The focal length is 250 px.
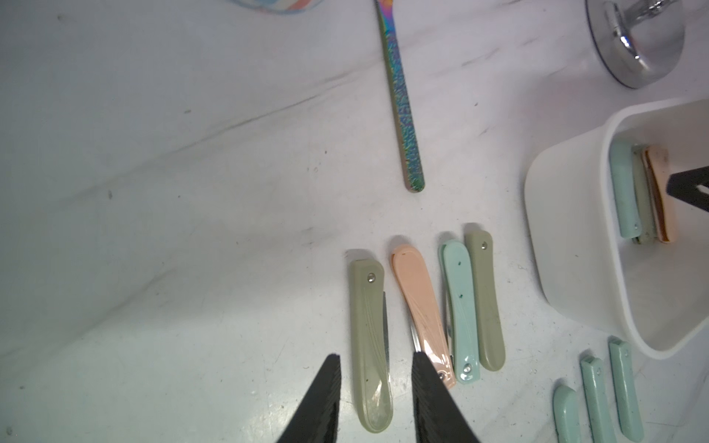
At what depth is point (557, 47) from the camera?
0.786 feet

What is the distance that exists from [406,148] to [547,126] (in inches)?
6.18

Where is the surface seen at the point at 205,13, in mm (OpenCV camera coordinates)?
(-88, -106, 135)

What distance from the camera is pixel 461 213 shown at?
0.193 metres

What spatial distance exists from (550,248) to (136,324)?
0.271 m

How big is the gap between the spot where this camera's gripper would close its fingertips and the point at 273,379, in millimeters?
78

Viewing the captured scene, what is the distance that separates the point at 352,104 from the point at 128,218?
5.32 inches

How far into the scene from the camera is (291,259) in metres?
0.147

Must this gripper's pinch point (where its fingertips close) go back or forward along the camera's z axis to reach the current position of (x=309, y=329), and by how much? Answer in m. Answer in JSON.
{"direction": "forward", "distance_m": 0.054}

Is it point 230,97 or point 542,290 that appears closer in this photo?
point 230,97

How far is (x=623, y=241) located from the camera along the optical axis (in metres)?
0.265

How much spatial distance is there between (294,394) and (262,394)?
0.018 metres

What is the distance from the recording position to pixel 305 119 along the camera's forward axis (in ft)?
0.499

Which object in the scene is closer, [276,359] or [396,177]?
[276,359]

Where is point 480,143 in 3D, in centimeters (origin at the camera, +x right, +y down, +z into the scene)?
(9.2, -6.0, 20.1)

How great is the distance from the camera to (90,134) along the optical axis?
0.382ft

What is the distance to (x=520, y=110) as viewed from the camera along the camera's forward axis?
219 millimetres

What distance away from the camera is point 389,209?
0.560ft

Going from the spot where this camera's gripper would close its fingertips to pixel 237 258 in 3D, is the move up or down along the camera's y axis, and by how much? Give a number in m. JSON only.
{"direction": "up", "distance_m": 0.032}

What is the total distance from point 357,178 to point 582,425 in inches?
12.01

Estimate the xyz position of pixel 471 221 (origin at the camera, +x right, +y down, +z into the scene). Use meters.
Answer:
(0.082, -0.001, 0.196)

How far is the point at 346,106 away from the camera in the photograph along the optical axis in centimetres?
16.2

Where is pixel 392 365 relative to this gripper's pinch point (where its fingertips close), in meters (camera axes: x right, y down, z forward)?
(0.017, 0.040, 0.073)

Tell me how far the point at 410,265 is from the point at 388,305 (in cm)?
3.0
